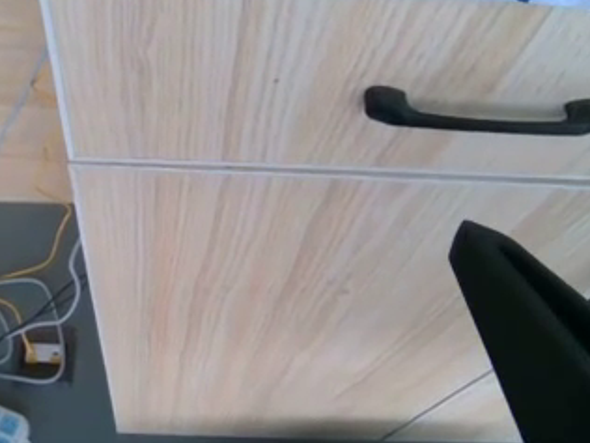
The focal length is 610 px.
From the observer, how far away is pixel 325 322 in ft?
1.959

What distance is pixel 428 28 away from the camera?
309 mm

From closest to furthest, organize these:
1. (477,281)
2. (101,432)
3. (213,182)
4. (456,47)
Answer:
(477,281)
(456,47)
(213,182)
(101,432)

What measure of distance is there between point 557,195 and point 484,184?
0.053 meters

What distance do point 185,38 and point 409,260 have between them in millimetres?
278

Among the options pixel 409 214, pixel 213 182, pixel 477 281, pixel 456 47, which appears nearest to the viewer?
pixel 477 281

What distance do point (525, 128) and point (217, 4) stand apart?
17.7cm

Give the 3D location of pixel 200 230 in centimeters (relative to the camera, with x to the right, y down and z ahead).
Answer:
(-6.8, 0.7, 44.0)

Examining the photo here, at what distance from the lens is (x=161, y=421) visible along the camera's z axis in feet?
2.871

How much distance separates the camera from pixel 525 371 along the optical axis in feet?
0.369

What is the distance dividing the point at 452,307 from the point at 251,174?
28.4 cm

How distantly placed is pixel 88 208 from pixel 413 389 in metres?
0.542

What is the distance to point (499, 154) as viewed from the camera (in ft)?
1.303

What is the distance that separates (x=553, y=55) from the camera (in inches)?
13.16

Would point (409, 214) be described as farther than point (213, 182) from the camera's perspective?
Yes

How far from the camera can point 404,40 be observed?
0.313 m

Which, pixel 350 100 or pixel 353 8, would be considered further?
pixel 350 100

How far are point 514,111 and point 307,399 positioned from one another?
546mm

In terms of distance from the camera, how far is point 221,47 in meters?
0.301

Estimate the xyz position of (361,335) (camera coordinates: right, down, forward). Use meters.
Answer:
(0.063, 0.115, 0.633)

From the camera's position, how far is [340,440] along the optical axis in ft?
3.419

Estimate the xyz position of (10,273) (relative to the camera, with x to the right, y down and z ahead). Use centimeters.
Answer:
(-50.4, 9.2, 102.8)

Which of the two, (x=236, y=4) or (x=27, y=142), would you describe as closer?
(x=236, y=4)
